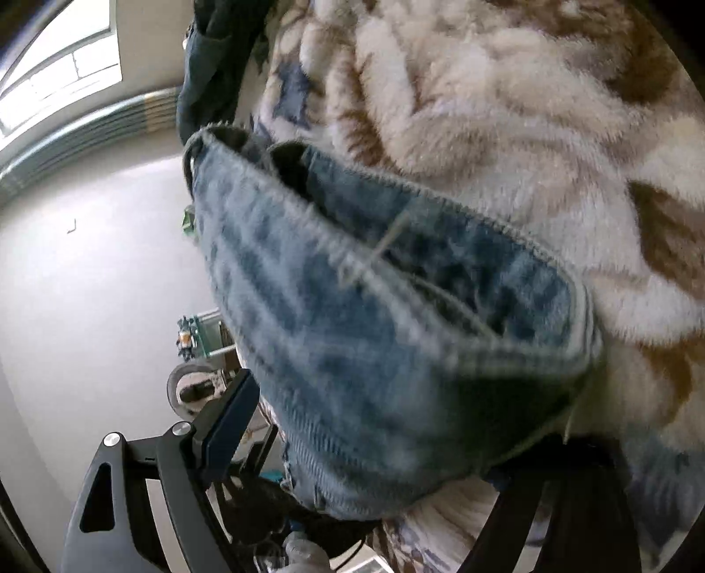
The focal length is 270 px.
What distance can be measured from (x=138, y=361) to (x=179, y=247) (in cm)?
94.7

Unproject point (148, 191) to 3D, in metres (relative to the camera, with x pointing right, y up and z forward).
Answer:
(-1.634, 0.899, 1.662)

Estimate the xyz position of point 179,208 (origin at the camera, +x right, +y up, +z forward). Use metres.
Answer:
(-1.366, 0.752, 1.826)

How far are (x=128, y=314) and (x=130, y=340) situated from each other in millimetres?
197

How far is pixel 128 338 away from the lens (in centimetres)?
151.3

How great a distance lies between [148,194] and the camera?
65.43 inches

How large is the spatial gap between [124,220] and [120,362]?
3.594 feet

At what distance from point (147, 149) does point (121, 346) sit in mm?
1680

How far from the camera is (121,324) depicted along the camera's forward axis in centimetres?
149.0

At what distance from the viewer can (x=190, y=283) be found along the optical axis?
1.858 meters

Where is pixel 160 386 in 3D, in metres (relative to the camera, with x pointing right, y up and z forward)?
(-1.408, -0.648, 1.618)

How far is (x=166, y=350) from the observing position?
5.543 feet

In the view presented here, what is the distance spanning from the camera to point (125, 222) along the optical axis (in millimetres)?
1546

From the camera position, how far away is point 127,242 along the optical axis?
1555mm

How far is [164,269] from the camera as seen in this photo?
1.736 m

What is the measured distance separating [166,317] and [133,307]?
0.289 meters

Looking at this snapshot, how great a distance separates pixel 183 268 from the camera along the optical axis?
1.828 m
